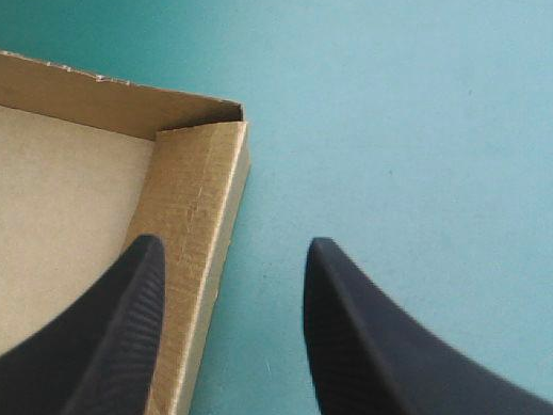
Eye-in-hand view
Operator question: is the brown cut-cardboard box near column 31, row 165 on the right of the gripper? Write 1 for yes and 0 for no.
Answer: 0
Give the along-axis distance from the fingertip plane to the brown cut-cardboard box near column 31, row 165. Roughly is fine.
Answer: 0.25 m
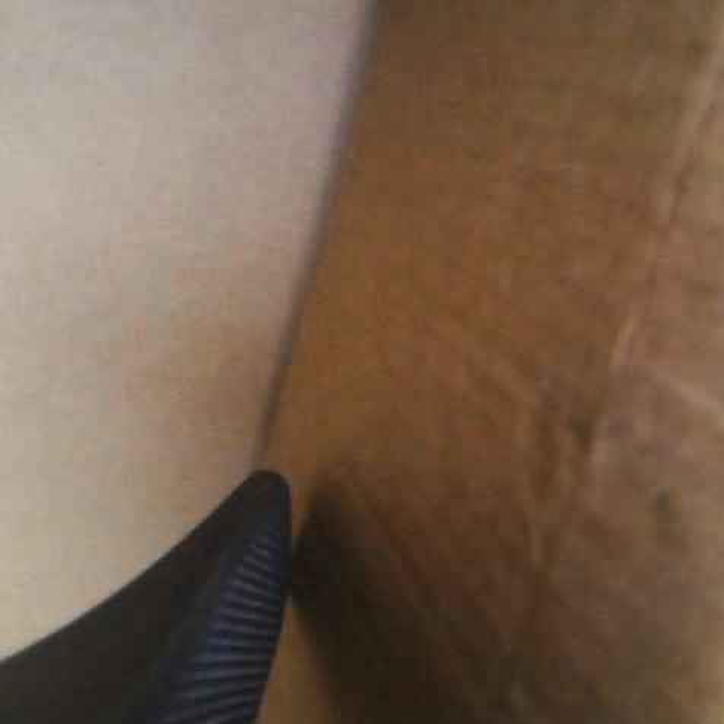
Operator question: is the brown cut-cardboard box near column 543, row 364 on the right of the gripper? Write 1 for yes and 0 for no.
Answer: 1
